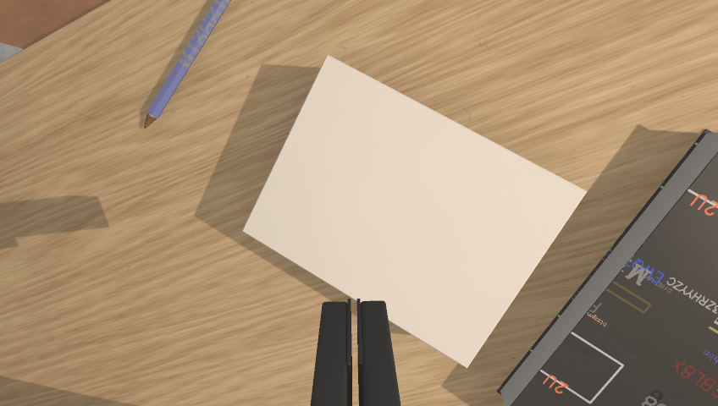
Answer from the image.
The distance from the camera to the box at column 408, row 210 is 21.7 cm.
To bring the tool in line with the pencil, nudge it left.
To line up with the box, the gripper must shift right.
The gripper's remaining advance to be level with the pencil is 19.2 cm.
Lining the jaws up with pixel column 599, row 364 requires a translation of 14.2 cm to the right and 8.7 cm down.
For the tool tip to get to pixel column 135, row 352, move it 18.2 cm to the left, 15.0 cm down and 16.0 cm forward.
Relative to the gripper's fingertips, pixel column 667, row 372 is positioned 17.6 cm to the right, 8.6 cm down and 6.6 cm forward.
